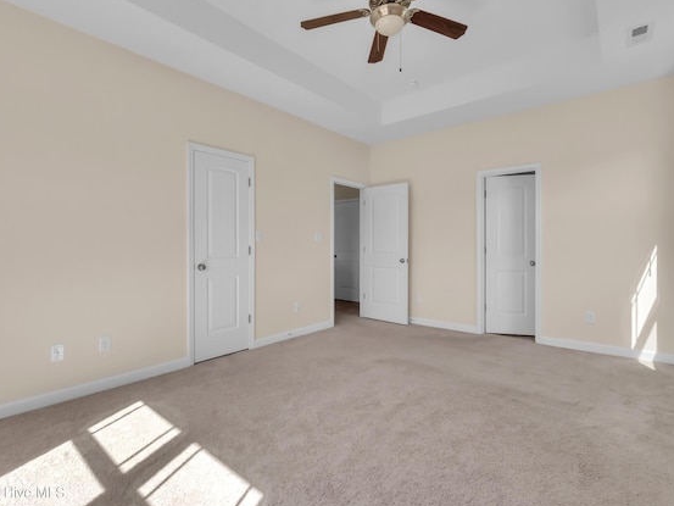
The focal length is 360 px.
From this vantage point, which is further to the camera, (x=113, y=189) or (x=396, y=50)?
(x=396, y=50)

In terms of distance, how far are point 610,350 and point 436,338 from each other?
1.77 meters

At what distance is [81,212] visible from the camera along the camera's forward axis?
2769mm

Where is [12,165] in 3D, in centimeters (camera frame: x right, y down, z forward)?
(-219, -59, 248)

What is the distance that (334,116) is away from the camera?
4.44 metres

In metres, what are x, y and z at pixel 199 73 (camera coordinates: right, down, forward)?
(-1.29, -1.69, 3.42)

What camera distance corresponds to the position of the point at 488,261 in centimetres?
462

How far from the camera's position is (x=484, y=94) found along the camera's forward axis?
153 inches

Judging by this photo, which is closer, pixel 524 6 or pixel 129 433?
pixel 129 433

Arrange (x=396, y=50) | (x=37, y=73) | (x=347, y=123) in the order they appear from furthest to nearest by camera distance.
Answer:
(x=347, y=123)
(x=396, y=50)
(x=37, y=73)

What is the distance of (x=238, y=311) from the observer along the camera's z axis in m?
3.85

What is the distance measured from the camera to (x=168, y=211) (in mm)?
3272

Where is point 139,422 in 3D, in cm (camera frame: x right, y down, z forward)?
(-127, 110, 234)

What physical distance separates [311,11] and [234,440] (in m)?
3.21

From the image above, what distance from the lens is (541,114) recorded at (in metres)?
4.08

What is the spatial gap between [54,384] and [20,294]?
0.69 m

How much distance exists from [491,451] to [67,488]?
2.12m

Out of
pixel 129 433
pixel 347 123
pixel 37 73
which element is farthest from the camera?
pixel 347 123

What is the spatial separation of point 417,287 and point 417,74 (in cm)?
277

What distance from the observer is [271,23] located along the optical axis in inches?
122

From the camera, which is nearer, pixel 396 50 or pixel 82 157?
pixel 82 157

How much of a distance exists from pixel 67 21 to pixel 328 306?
3834 millimetres

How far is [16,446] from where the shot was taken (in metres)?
2.06
